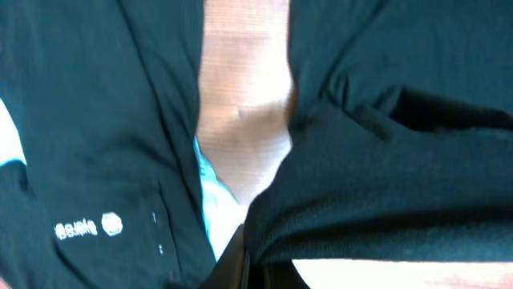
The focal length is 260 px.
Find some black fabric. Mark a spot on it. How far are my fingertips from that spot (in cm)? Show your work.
Where the fingertips would meet: pixel (255, 237), depth ≈ 9.5 cm
Black fabric: pixel (102, 56), depth ≈ 28.7 cm
Ahead = object depth - fingertip depth = 28.7 - 9.5 = 19.2 cm
Right of the fingertips ≈ -17.2 cm
Down from the fingertips ≈ -13.2 cm
Straight-line distance = √(ahead² + right² + down²) = √(19.2² + (-17.2)² + (-13.2)²) = 29.0 cm
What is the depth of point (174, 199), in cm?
31.0
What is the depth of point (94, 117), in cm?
29.4
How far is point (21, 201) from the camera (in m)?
0.311
